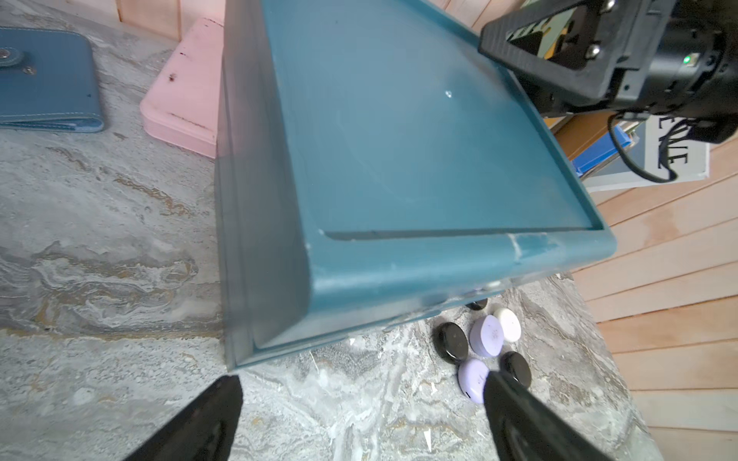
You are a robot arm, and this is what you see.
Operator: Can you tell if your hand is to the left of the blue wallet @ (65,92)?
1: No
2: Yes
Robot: 1
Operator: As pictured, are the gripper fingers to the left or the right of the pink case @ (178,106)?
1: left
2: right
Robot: 2
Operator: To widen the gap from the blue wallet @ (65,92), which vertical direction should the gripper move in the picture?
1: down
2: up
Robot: 1
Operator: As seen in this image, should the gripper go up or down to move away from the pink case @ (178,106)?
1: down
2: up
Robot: 1
